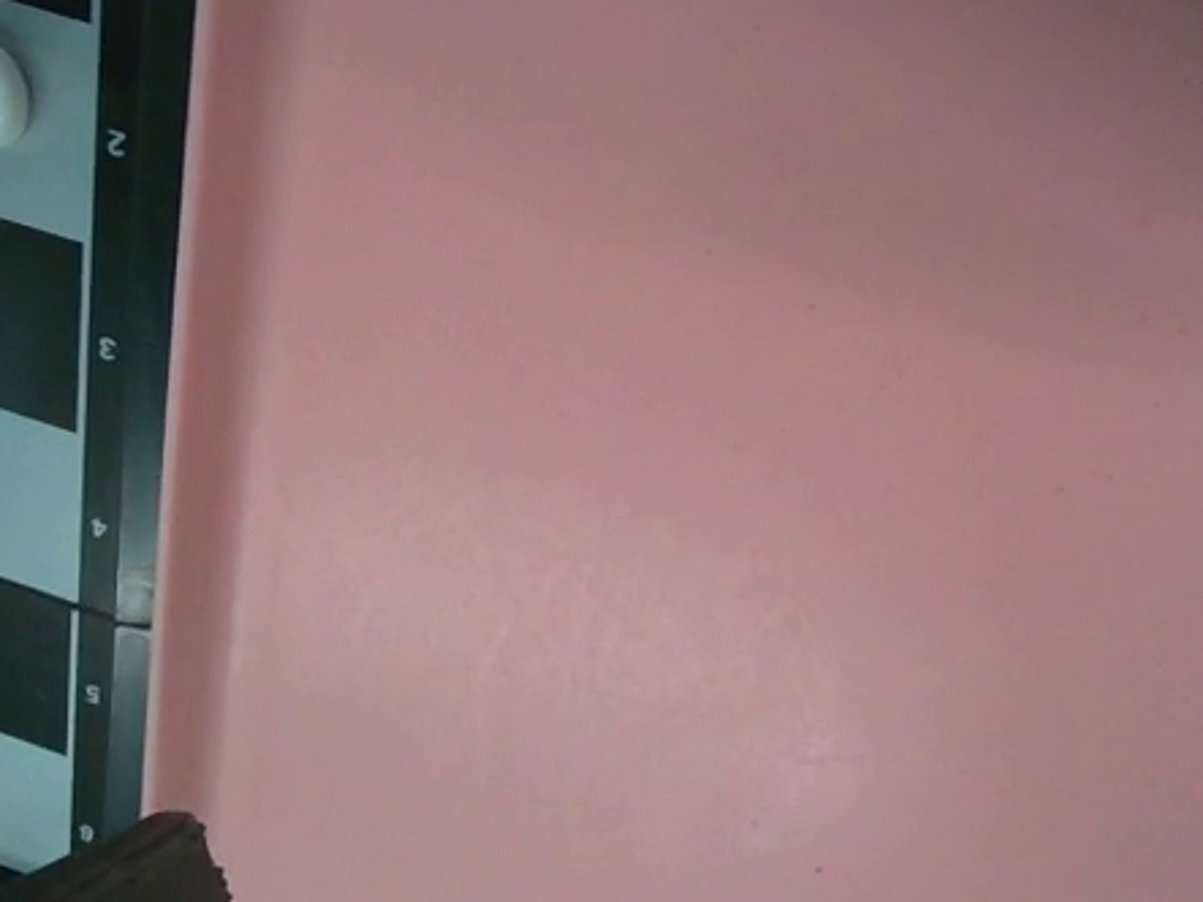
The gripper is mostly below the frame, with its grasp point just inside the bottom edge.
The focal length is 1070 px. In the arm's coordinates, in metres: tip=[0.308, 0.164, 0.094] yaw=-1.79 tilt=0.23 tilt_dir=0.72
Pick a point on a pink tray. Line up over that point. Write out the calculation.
Pink tray: at (886, 430)
Where the gripper would land: (837, 578)
Gap right in the image ~ 0.007 m
Gap up in the image ~ 0.025 m
Image right, in the arm's axes = (cos(yaw), sin(yaw)) = (cos(-1.79), sin(-1.79)) = (-0.217, -0.976)
Image up, in the arm's axes = (-sin(yaw), cos(yaw)) = (0.976, -0.217)
Move = gap right * image right + gap up * image up = 0.007 * (-0.217, -0.976) + 0.025 * (0.976, -0.217) = (0.023, -0.012) m
New position = tip + move = (0.308, 0.164) + (0.023, -0.012) = (0.331, 0.152) m
Distance to move = sqrt(0.023**2 + (-0.012)**2) = 0.026 m
Lined up to begin with (within 0.02 m)? 0.026 >= 0.02, so no
